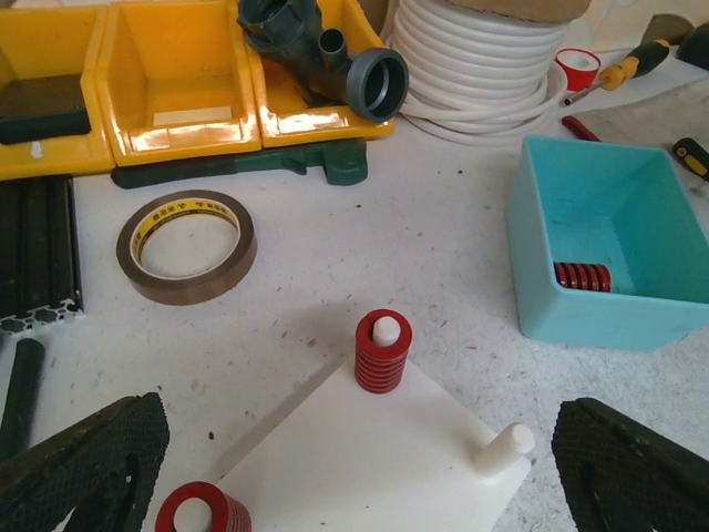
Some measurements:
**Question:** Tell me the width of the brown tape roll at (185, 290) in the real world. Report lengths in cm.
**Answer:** 9.6 centimetres

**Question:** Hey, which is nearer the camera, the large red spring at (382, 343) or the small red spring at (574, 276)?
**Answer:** the large red spring

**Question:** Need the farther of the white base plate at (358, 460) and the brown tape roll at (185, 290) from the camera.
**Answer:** the brown tape roll

